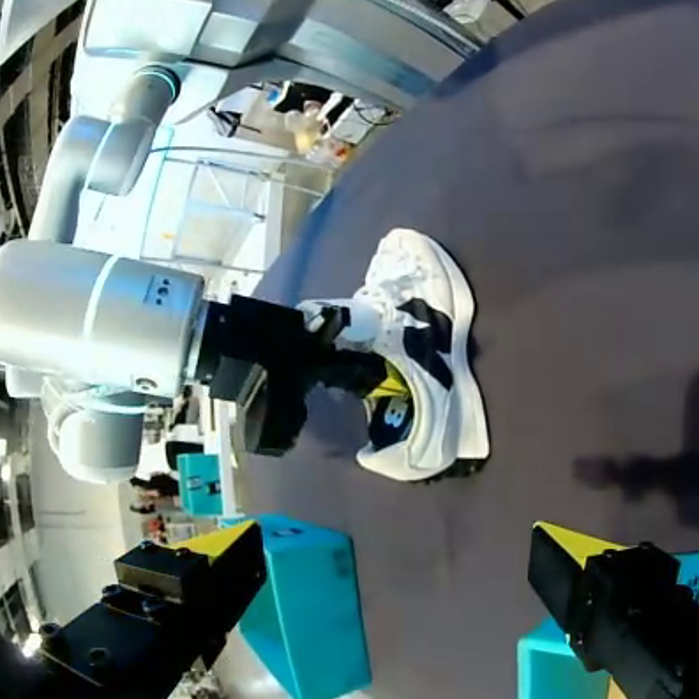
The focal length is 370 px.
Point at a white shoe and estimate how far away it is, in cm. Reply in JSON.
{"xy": [413, 304], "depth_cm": 36.9}
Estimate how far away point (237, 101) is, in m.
2.134
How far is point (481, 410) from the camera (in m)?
0.368
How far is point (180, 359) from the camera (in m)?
0.219
